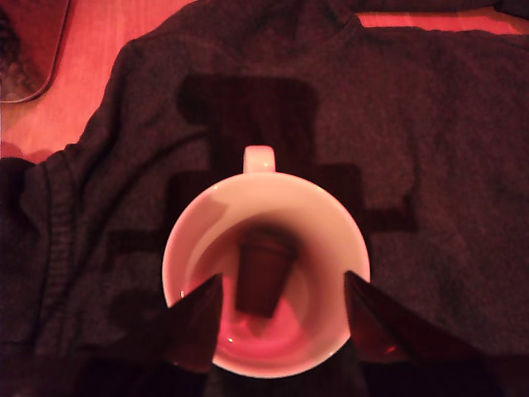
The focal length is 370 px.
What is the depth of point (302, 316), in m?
0.200
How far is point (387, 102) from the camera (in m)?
0.280
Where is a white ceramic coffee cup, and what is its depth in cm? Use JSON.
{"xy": [303, 308], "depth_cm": 20.2}
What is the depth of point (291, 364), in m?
0.136
